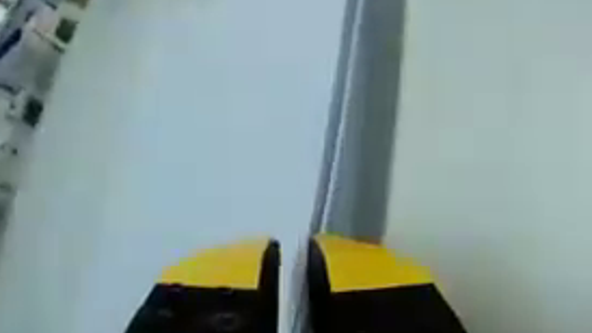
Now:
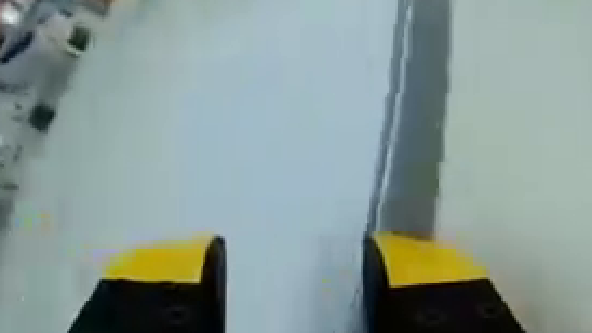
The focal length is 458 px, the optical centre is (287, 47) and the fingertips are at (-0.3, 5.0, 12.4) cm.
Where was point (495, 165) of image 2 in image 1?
[458, 156]
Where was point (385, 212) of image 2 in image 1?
[331, 214]
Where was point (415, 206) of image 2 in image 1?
[362, 207]
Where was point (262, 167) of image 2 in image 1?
[233, 162]
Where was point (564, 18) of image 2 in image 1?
out of view
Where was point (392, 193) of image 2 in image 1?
[338, 194]
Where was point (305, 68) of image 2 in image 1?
[273, 55]
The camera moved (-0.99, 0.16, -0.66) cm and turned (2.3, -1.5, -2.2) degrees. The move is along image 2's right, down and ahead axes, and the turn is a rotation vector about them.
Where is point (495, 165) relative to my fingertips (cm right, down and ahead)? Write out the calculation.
In image 1: (458, 156)
Lens distortion: too large to triangulate
Depth ≈ 13.5 cm
Right of the camera ≈ 6.8 cm
Down from the camera ≈ 3.9 cm
Offset = (right, down, depth) − fingertips = (6.8, 3.9, 13.5) − (-0.3, 5.0, 12.4) = (7.1, -1.1, 1.1) cm
Is that point where the fingertips would close? no
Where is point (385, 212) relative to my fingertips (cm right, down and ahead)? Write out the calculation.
In image 1: (331, 214)
Lens distortion: too large to triangulate
Depth ≈ 15.0 cm
Right of the camera ≈ 3.4 cm
Down from the camera ≈ 5.8 cm
Offset = (right, down, depth) − fingertips = (3.4, 5.8, 15.0) − (-0.3, 5.0, 12.4) = (3.7, 0.8, 2.6) cm
Is that point where the fingertips would close? no
